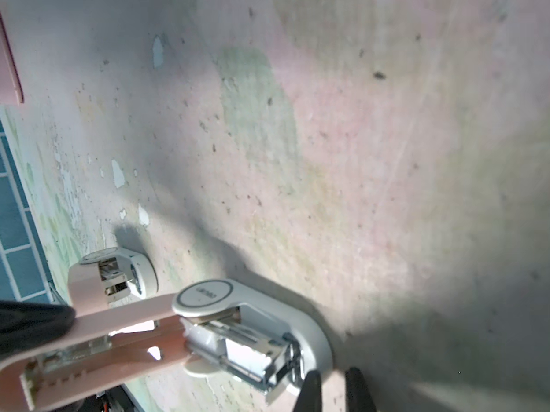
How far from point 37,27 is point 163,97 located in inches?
7.53

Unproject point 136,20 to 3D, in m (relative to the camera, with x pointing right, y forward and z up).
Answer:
(-0.058, 0.145, 0.075)

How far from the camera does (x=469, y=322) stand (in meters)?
0.060

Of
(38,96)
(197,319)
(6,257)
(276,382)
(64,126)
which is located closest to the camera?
(276,382)

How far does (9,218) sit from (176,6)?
671mm

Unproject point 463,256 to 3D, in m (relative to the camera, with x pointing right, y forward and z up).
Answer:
(0.041, 0.059, -0.010)

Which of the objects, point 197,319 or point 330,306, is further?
point 197,319

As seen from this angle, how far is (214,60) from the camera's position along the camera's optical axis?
4.32 inches

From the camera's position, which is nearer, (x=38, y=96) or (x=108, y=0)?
(x=108, y=0)

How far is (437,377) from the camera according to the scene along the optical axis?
7.0 cm

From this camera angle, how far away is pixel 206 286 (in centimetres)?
12.8

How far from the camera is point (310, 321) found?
0.326 ft

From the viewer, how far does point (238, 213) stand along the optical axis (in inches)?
4.74

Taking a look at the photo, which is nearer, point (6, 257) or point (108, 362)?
point (108, 362)

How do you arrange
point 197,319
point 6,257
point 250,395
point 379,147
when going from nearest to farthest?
point 379,147
point 197,319
point 250,395
point 6,257

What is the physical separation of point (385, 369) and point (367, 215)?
44 millimetres

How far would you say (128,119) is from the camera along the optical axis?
7.03 inches

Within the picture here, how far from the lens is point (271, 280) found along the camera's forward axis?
4.51 inches

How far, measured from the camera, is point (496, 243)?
0.053 m

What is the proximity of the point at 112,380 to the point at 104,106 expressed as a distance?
0.483 ft

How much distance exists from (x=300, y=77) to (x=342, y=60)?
14mm

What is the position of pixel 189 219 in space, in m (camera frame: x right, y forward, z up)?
(-0.040, 0.154, -0.006)

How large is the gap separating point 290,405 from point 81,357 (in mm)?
79
